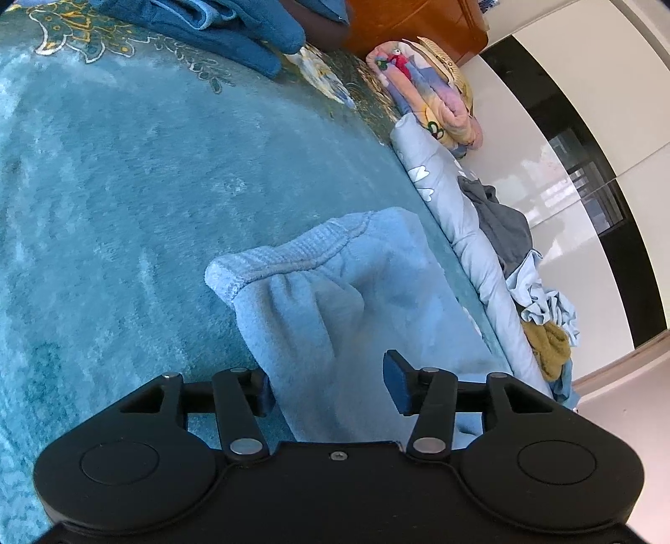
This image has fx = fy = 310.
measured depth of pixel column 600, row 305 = 54.8 inches
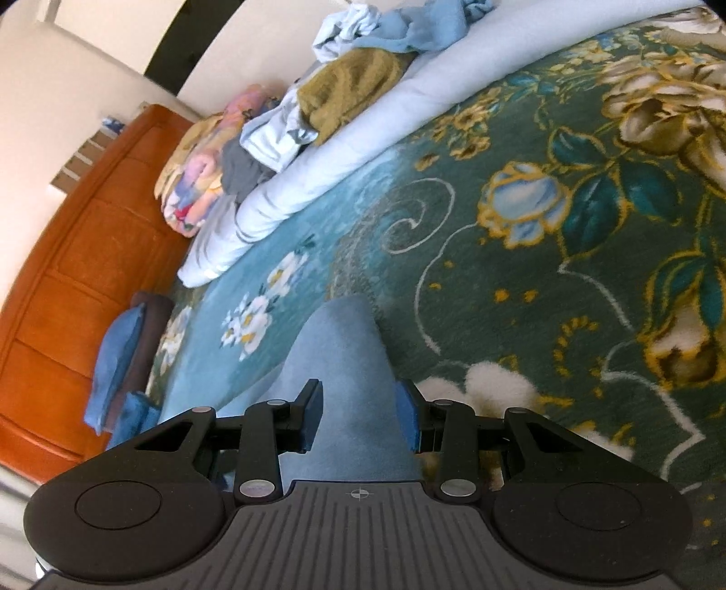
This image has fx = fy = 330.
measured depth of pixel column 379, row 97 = 14.6 inches
